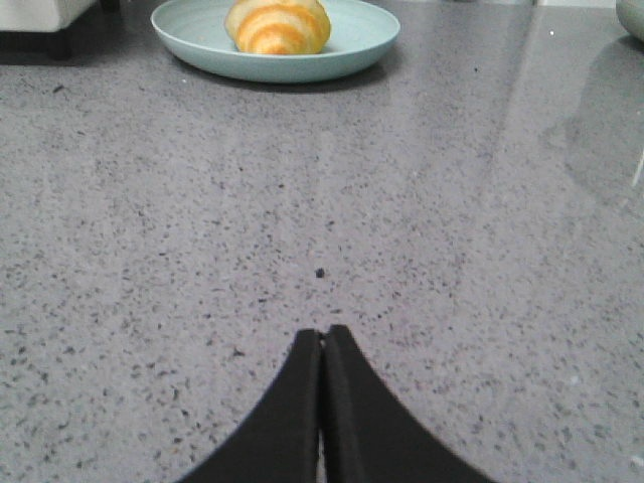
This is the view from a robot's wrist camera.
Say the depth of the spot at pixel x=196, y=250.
approx. 20.7 cm
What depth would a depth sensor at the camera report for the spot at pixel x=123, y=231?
approx. 21.4 cm
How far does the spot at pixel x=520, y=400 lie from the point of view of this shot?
approx. 15.6 cm
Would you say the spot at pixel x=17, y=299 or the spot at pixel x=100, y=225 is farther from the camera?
the spot at pixel x=100, y=225
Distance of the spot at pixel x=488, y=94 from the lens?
approx. 37.1 cm
